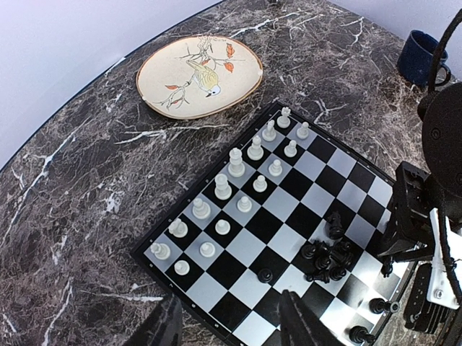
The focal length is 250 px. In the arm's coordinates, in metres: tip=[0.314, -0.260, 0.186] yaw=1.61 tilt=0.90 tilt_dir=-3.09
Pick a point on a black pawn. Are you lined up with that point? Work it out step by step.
Black pawn: pixel (358, 334)
Where the gripper would land if it went straight down: (233, 297)
Offset right in the image ≈ 0.130 m
Offset up in the image ≈ -0.055 m
Image right, in the arm's axes = (cos(yaw), sin(yaw)) = (cos(1.61), sin(1.61)) = (-0.039, 0.999)
Image up, in the arm's axes = (-sin(yaw), cos(yaw)) = (-0.999, -0.039)
Move = offset right × image right + offset up × image up = 0.130 × (-0.039, 0.999) + (-0.055) × (-0.999, -0.039) = (0.050, 0.132) m
New position = tip + move = (0.314, -0.260) + (0.050, 0.132) = (0.364, -0.128) m
Distance to move = √(0.050² + 0.132²) = 0.141 m
Lined up (within 0.02 m)? 0.141 ≥ 0.02, so no
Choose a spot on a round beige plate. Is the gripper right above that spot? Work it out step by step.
Round beige plate: pixel (198, 76)
Where the gripper would land if it went straight down: (233, 297)
Offset right in the image ≈ -0.048 m
Offset up in the image ≈ 0.321 m
Image right, in the arm's axes = (cos(yaw), sin(yaw)) = (cos(1.61), sin(1.61)) = (-0.039, 0.999)
Image up, in the arm's axes = (-sin(yaw), cos(yaw)) = (-0.999, -0.039)
Move = offset right × image right + offset up × image up = -0.048 × (-0.039, 0.999) + 0.321 × (-0.999, -0.039) = (-0.319, -0.060) m
New position = tip + move = (0.314, -0.260) + (-0.319, -0.060) = (-0.005, -0.320) m
Distance to move = √((-0.319)² + (-0.060)²) = 0.325 m
Lined up (within 0.02 m)? 0.325 ≥ 0.02, so no
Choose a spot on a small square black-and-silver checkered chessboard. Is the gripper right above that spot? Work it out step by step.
Small square black-and-silver checkered chessboard: pixel (328, 179)
Where the gripper would land if it went straight down: (233, 297)
Offset right in the image ≈ 0.118 m
Offset up in the image ≈ 0.128 m
Image right, in the arm's axes = (cos(yaw), sin(yaw)) = (cos(1.61), sin(1.61)) = (-0.039, 0.999)
Image up, in the arm's axes = (-sin(yaw), cos(yaw)) = (-0.999, -0.039)
Move = offset right × image right + offset up × image up = 0.118 × (-0.039, 0.999) + 0.128 × (-0.999, -0.039) = (-0.132, 0.113) m
New position = tip + move = (0.314, -0.260) + (-0.132, 0.113) = (0.182, -0.147) m
Distance to move = √((-0.132)² + 0.113²) = 0.174 m
Lined up (within 0.02 m)? 0.174 ≥ 0.02, so no
